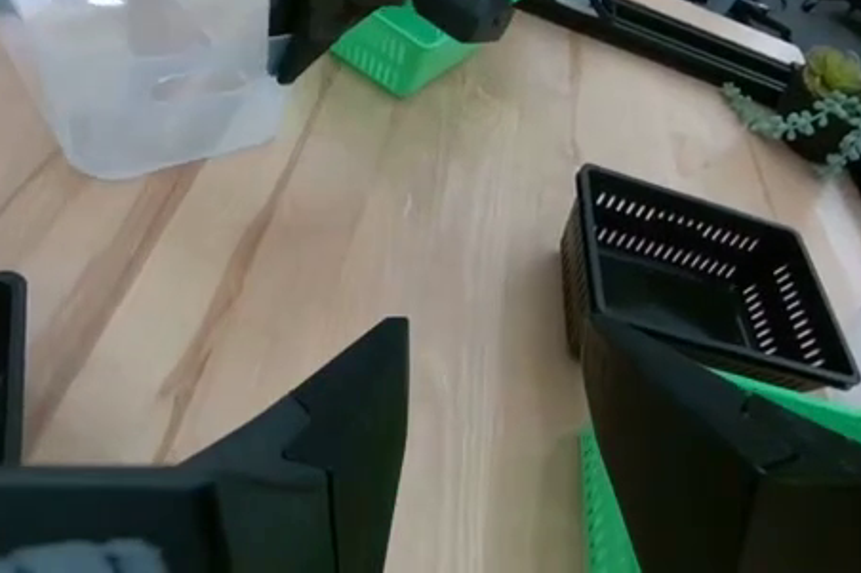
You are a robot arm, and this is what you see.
In which direction and by how much should the end effector translate sideways to align with the green basket seen at x=397, y=48? (Unit: cm) A rough figure will do. Format: JSON Use signs: + is right.
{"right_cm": -4}
From the wrist camera, does the black basket seen at x=692, y=271 show up left or right of the gripper? Format: JSON
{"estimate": "right"}
Along the approach vector, what's the offset from the TCP to the black basket seen at x=692, y=271? (Unit: cm) A rough figure will do. Format: JSON
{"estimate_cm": 28}
Along the direction of approach, how far does the green basket seen at x=397, y=48 lie ahead of the tips? (Unit: cm) A rough figure will do. Format: JSON
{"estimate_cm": 33}
My hand camera: how far up or down to the green basket seen at x=397, y=48 from my aim? (Unit: cm) A rough figure will do. Format: JSON Use signs: + is up.
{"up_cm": 3}
